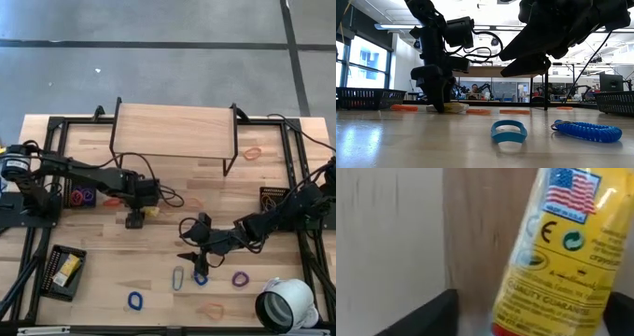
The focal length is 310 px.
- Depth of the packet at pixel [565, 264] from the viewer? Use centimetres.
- 8.5 centimetres
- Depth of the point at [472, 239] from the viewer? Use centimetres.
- 10.9 centimetres
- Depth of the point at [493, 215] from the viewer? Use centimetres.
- 10.7 centimetres
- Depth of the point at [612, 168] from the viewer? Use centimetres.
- 8.2 centimetres
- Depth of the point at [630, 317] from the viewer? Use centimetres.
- 8.6 centimetres
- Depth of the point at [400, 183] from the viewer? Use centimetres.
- 10.7 centimetres
